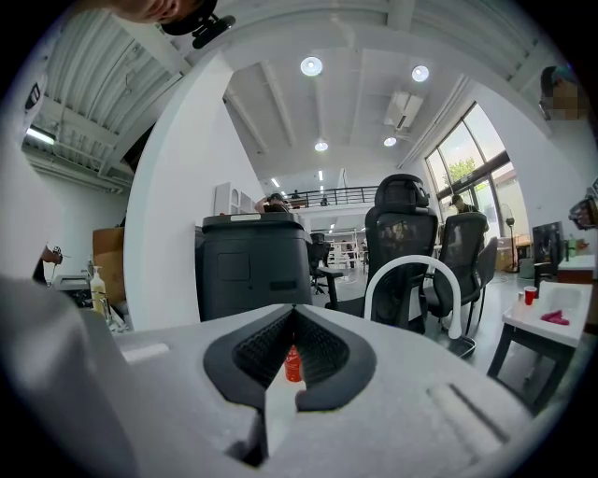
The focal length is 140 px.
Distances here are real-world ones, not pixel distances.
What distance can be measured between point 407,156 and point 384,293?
6.04 metres

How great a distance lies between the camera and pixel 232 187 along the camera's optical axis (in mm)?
1895

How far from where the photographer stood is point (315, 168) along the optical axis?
5.38 meters

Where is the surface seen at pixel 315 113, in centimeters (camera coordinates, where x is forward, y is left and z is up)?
(380.3, -63.4, 414.5)

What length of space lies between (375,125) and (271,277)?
5.77 metres

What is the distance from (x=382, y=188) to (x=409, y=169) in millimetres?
6117

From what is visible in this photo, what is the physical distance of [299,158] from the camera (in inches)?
210.09

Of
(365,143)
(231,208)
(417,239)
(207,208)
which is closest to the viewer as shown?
(417,239)

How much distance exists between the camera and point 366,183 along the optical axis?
198.38 inches

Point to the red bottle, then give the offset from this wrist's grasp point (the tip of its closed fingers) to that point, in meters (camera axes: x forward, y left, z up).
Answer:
[293,365], offset (0.187, -0.001, -0.279)

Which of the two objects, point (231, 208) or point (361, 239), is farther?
point (361, 239)

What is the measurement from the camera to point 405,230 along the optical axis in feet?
1.67

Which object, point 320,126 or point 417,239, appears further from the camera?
point 320,126

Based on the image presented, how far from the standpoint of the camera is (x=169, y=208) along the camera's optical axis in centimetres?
42.9

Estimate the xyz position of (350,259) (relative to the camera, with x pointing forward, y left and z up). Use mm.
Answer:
(5175, -2080, -816)

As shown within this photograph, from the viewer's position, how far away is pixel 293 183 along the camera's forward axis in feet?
19.49

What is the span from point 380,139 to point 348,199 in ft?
8.66

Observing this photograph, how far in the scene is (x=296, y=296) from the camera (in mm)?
596
